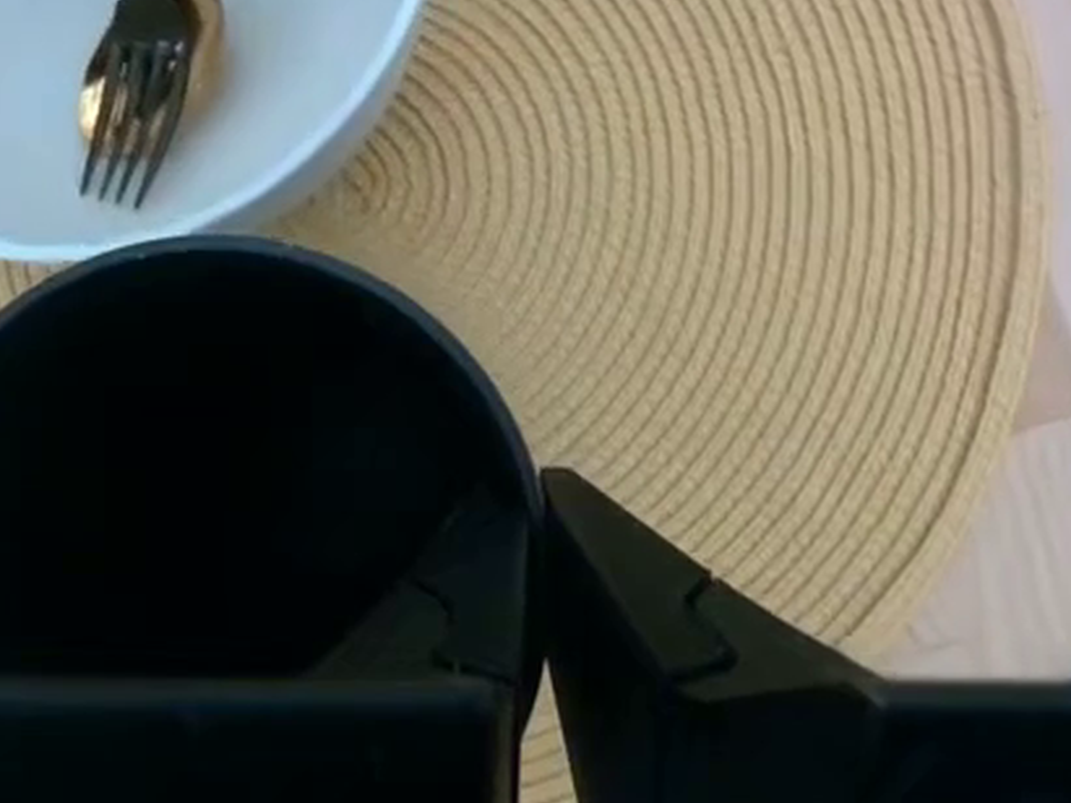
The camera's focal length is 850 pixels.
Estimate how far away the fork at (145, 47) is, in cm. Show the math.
Real span ≈ 2.4 cm
Edge pixels: (101, 37), (190, 57)
Span in the image = sqrt((190 - 101)^2 + (57 - 37)^2) = 91 px
Distance = focal length * real span / span in the image = 850 * 2.4 / 91 = 22.4 cm
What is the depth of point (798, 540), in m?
0.213
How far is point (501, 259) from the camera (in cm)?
22.7
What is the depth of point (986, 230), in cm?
21.5
